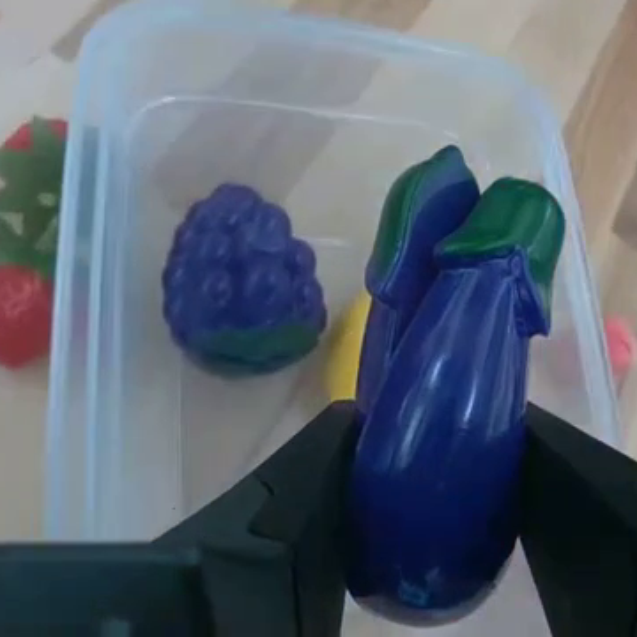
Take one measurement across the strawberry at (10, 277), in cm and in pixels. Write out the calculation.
Real size ~ 7.0 cm
Opposite edges: (4, 365), (23, 125)
Size in the image = sqrt((23 - 4)**2 + (365 - 125)**2) = 241 px
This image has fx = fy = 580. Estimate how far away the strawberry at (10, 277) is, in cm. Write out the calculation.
Depth = focal length * real size / size in the image = 580 * 7.0 / 241 = 16.8 cm
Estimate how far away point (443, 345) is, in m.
0.083
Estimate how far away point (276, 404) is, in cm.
19.6
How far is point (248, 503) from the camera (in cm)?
6.6
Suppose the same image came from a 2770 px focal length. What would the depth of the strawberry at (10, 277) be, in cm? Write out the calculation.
Depth = focal length * real size / size in the image = 2770 * 7.0 / 241 = 80.5 cm
